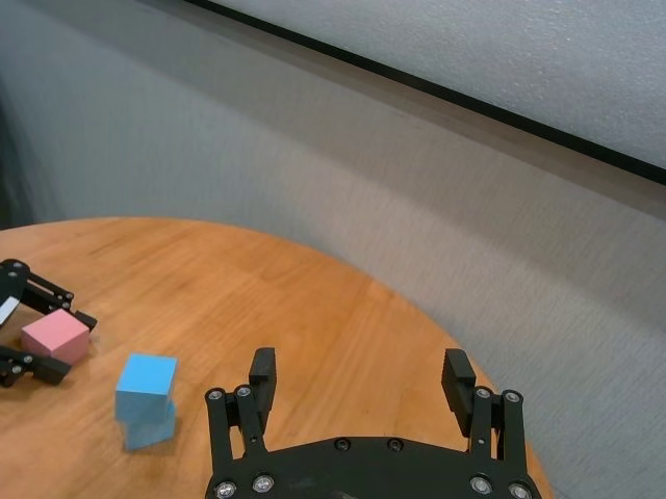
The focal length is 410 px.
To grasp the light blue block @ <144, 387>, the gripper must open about 3.2 centimetres.
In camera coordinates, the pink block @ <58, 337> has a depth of 29.7 centimetres.
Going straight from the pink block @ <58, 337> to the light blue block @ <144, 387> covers 10.1 centimetres.
